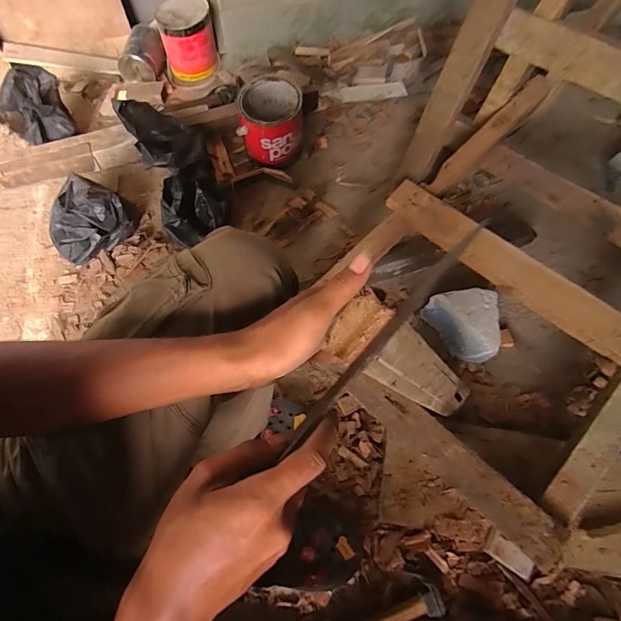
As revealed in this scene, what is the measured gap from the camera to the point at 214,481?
0.248 metres

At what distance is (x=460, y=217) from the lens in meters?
0.729

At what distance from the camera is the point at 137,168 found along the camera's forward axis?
1012 millimetres

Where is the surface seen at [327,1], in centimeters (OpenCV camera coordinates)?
(3.9, -89.6, 115.3)

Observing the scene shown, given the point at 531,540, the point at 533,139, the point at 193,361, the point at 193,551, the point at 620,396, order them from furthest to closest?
1. the point at 533,139
2. the point at 620,396
3. the point at 531,540
4. the point at 193,361
5. the point at 193,551

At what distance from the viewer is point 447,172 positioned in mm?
777

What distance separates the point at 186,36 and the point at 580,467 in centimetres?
130.5

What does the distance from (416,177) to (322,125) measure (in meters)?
0.433

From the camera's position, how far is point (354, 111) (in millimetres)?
1110

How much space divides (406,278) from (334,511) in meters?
0.482

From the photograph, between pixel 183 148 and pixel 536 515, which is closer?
pixel 536 515

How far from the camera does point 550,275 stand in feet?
2.214

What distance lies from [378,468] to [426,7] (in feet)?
4.401

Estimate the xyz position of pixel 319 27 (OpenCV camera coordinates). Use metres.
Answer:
(0.015, -0.830, 1.164)

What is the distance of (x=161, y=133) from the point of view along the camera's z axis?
865 mm

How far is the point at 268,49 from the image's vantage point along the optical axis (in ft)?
3.799

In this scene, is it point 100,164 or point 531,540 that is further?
point 100,164

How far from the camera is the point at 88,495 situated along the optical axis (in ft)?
1.136

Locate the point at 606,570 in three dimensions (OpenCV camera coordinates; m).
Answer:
(0.439, 0.394, 0.642)

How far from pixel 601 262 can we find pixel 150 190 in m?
1.059

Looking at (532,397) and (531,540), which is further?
(532,397)

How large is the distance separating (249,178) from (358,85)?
46.1 cm

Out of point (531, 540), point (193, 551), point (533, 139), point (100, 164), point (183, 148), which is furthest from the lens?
point (533, 139)
